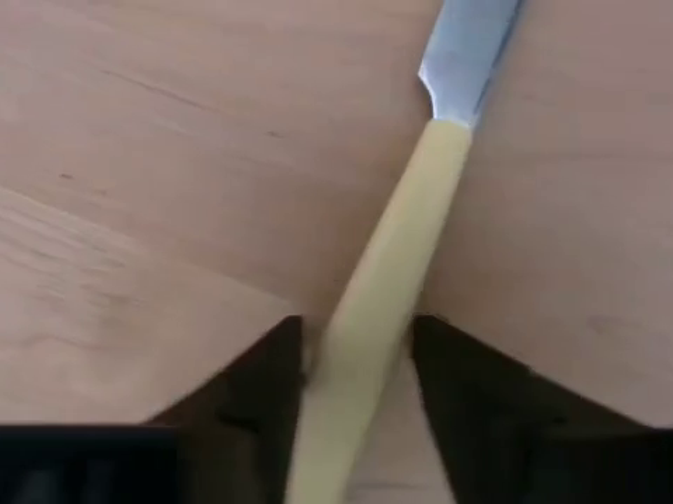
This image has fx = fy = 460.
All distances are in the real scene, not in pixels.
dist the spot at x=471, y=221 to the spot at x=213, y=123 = 55 mm
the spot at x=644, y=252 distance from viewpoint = 89 mm
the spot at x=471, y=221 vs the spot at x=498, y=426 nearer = the spot at x=498, y=426
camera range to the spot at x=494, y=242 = 90 mm
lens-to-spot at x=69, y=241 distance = 96 mm
